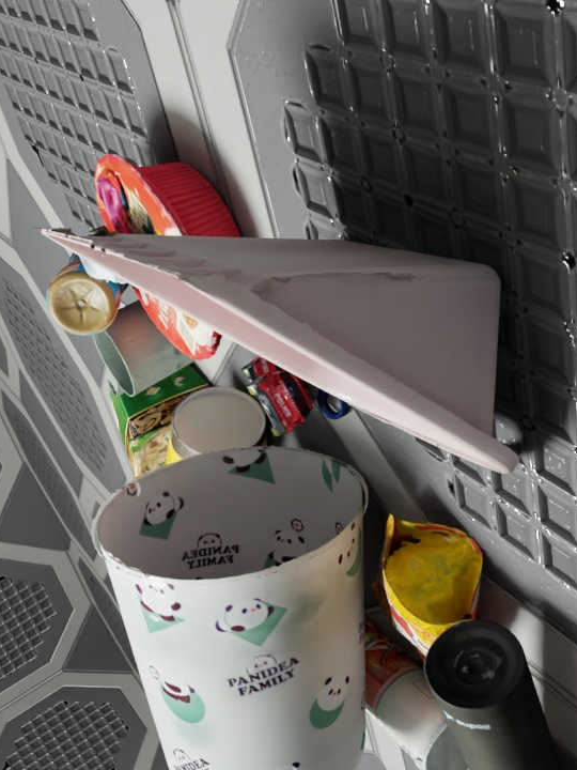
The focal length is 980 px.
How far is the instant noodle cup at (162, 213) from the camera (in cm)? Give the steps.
Opposite edges: (112, 153), (206, 360)
Physical size ≈ 19.7 cm
Size in pixels = √((206 − 112)² + (360 − 153)²) = 227 px
Distance = focal length × physical size ÷ size in pixels = 980 × 19.7 ÷ 227 = 85.0 cm
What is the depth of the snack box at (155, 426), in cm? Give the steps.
Opposite edges: (117, 419), (211, 383)
Physical size ≈ 11.3 cm
Size in pixels = √((211 − 117)² + (419 − 383)²) = 101 px
Distance = focal length × physical size ÷ size in pixels = 980 × 11.3 ÷ 101 = 109.6 cm
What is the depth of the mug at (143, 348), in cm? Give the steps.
Opposite edges: (121, 307), (179, 369)
Physical size ≈ 8.7 cm
Size in pixels = √((179 − 121)² + (369 − 307)²) = 85 px
Distance = focal length × physical size ÷ size in pixels = 980 × 8.7 ÷ 85 = 100.3 cm
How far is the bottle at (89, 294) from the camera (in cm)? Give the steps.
Opposite edges: (50, 281), (116, 318)
Physical size ≈ 7.4 cm
Size in pixels = √((116 − 50)² + (318 − 281)²) = 76 px
Distance = focal length × physical size ÷ size in pixels = 980 × 7.4 ÷ 76 = 95.4 cm
